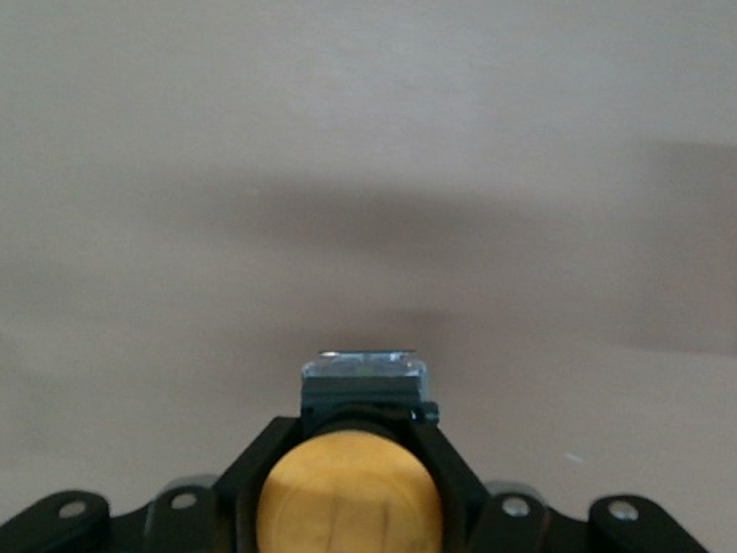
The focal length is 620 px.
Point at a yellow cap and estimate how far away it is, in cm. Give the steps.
Position in the image: (349, 504)
Edges: (258, 519), (441, 519)
Size in pixels = 441 - 258 = 183 px
Physical size ≈ 3.5 cm
Distance from the camera = focal length · physical size / size in pixels = 620 · 3.5 / 183 = 11.9 cm
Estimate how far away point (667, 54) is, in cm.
30.9
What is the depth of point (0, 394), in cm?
33.6
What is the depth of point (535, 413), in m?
0.336
